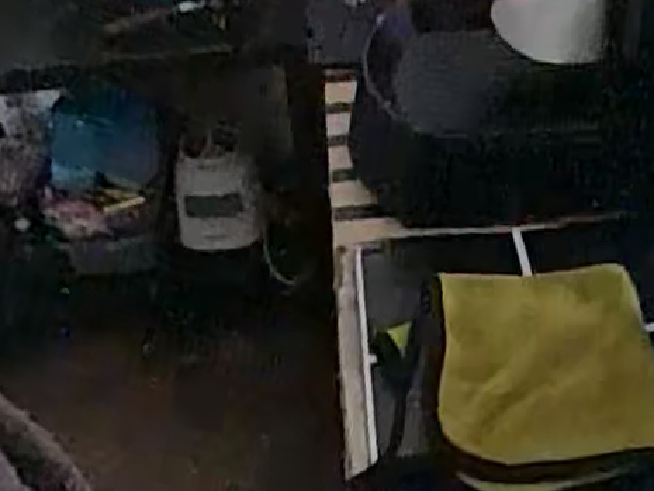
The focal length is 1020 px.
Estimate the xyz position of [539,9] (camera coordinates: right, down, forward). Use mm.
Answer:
(125, -139, 588)

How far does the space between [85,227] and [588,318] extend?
1534 mm

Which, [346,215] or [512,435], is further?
[346,215]

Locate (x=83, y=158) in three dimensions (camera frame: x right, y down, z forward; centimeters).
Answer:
(-43.4, -15.8, 187.9)

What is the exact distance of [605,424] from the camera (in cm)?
48.4

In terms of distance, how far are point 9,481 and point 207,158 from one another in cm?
159.0

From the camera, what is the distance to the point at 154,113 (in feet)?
6.026

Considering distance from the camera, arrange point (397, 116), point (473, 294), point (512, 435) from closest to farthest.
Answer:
point (512, 435)
point (473, 294)
point (397, 116)

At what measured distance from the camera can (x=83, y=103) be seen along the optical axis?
5.980ft

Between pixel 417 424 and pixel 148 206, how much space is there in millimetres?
1477

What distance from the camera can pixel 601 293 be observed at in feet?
1.787

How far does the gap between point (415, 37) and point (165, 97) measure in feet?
3.880

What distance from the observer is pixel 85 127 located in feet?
6.071

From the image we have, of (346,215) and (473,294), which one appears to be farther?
(346,215)

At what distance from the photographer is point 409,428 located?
50.9cm

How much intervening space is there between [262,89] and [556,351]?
1219 mm

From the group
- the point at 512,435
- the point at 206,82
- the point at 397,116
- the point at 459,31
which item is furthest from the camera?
the point at 206,82

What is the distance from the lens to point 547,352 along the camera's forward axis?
1.701ft

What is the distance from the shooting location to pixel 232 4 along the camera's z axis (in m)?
1.603

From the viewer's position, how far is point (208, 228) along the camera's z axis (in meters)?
1.908

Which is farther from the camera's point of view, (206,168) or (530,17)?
(206,168)

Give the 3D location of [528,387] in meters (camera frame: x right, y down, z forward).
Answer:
(0.100, 0.071, 0.504)

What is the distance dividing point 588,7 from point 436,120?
161 millimetres
